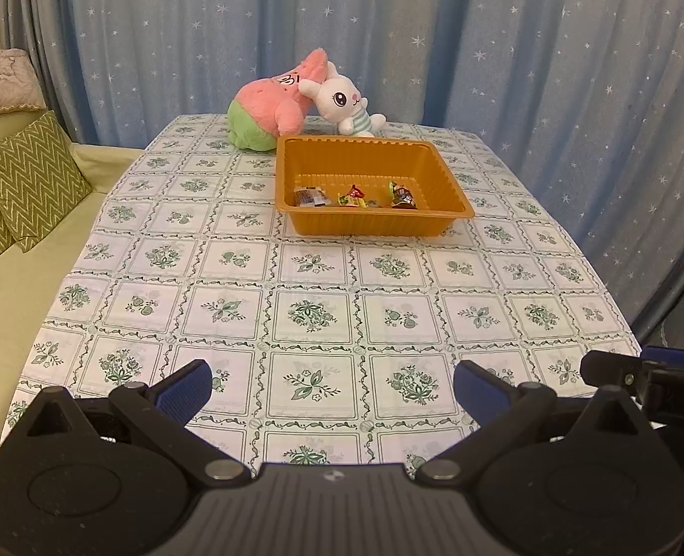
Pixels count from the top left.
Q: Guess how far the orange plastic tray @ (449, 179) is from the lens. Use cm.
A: 54.6 cm
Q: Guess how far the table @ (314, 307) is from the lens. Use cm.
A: 42.2 cm
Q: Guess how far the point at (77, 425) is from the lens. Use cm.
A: 6.3 cm
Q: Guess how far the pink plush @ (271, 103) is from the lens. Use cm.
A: 61.3 cm
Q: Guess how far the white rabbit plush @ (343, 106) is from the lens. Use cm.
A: 65.8 cm
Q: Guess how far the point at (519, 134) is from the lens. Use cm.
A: 94.2 cm
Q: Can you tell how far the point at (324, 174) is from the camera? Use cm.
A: 62.5 cm
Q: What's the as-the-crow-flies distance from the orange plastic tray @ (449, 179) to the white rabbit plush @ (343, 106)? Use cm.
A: 26.5 cm
